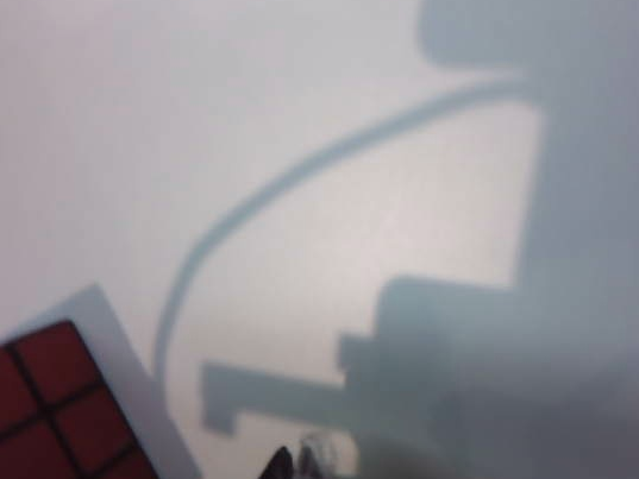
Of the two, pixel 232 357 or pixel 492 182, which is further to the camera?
pixel 232 357

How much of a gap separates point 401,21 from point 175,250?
0.075 metres

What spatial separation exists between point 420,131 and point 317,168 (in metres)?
0.024

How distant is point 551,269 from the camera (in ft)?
0.348

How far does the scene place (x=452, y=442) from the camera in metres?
0.120

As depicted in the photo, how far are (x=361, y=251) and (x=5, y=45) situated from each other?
10.6 centimetres

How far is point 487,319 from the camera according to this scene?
0.368 ft

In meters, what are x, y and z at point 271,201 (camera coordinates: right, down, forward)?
(-0.011, -0.009, 0.125)

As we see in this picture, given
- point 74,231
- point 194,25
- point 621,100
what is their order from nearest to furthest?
1. point 621,100
2. point 194,25
3. point 74,231

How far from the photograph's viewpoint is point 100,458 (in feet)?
0.447

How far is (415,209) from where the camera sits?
113 millimetres

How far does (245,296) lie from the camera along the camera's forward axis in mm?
132

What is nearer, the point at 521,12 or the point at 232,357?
the point at 521,12

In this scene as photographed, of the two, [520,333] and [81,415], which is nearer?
[520,333]

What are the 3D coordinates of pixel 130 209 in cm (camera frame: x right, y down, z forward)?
(-4.7, -0.7, 13.9)

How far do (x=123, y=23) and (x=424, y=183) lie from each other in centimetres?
8.0

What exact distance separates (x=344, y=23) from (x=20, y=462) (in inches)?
4.54

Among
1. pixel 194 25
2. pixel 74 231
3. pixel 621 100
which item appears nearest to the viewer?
pixel 621 100

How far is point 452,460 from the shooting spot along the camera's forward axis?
120 millimetres

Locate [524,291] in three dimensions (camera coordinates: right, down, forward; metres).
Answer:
(0.042, 0.011, 0.109)

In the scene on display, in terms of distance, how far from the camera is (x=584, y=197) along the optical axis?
0.102 m

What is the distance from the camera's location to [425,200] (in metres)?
0.112
